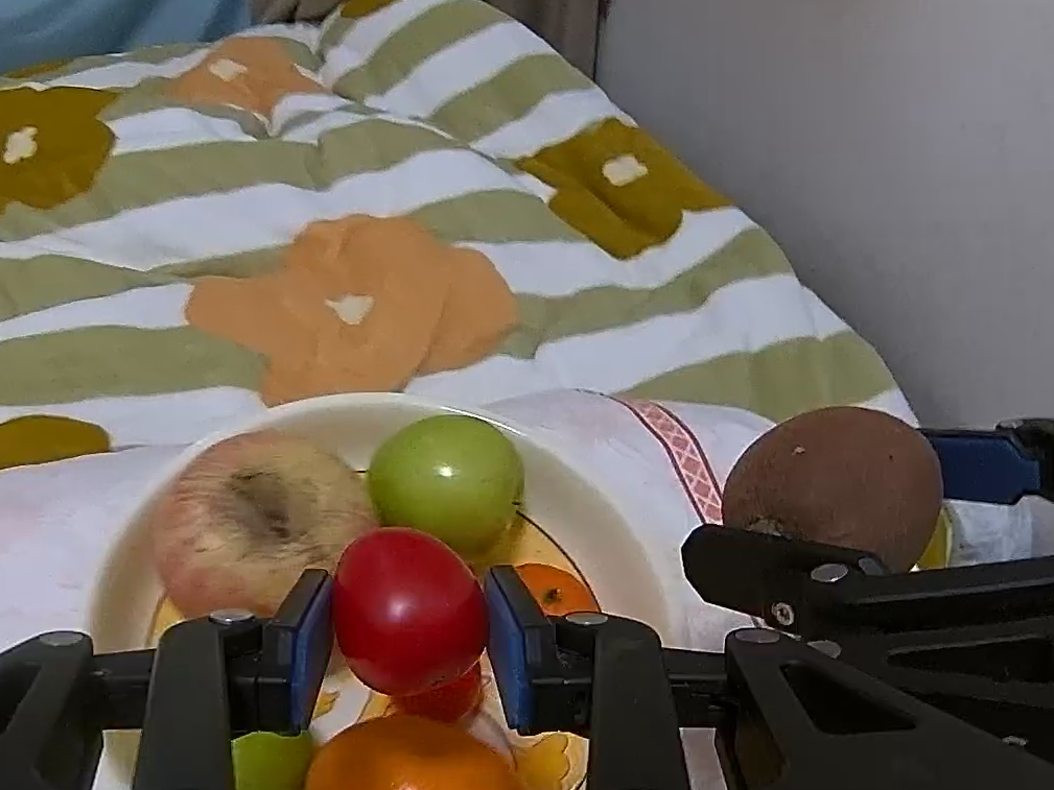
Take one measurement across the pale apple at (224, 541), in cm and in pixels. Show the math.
Actual size: about 6.9 cm
Endpoints: (161, 588), (340, 458)
Size in pixels = sqrt((340 - 161)^2 + (588 - 458)^2) = 221 px
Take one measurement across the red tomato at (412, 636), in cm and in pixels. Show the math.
Actual size: about 3.2 cm
Endpoints: (399, 529), (420, 694)
Size in pixels = sqrt((420 - 399)^2 + (694 - 529)^2) = 166 px
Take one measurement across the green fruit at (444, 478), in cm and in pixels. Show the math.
Actual size: about 5.4 cm
Endpoints: (378, 448), (519, 513)
Size in pixels = sqrt((519 - 378)^2 + (513 - 448)^2) = 155 px
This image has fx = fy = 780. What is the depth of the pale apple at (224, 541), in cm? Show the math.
Depth = focal length * actual size / size in pixels = 780 * 6.9 / 221 = 24.4 cm
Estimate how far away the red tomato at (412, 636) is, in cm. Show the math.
Depth = focal length * actual size / size in pixels = 780 * 3.2 / 166 = 15.0 cm
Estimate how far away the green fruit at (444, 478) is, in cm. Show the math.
Depth = focal length * actual size / size in pixels = 780 * 5.4 / 155 = 27.2 cm
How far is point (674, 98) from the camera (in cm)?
115.1
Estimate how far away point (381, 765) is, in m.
0.181
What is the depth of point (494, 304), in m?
0.675
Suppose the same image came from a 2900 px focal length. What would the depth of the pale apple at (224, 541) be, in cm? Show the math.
Depth = focal length * actual size / size in pixels = 2900 * 6.9 / 221 = 90.5 cm
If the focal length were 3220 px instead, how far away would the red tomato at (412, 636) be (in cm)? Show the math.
Depth = focal length * actual size / size in pixels = 3220 * 3.2 / 166 = 62.1 cm
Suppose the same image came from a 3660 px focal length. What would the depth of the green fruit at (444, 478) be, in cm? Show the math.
Depth = focal length * actual size / size in pixels = 3660 * 5.4 / 155 = 127.5 cm
